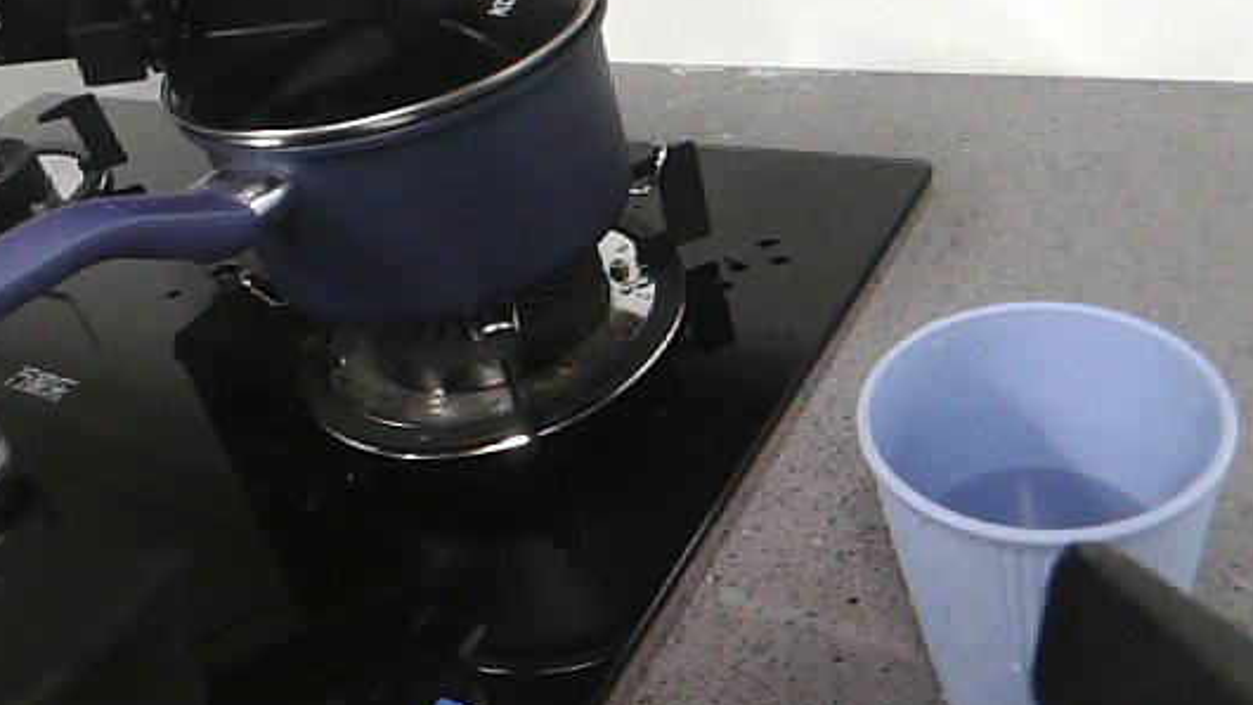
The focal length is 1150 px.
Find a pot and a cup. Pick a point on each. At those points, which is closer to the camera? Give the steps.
Pot: at (422, 152), depth ≈ 38.8 cm
Cup: at (1031, 429), depth ≈ 31.6 cm
Depths: 31.6 < 38.8
Closer to the camera: cup
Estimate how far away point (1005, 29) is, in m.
0.608
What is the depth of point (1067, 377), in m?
0.306
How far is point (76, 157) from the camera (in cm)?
76.9
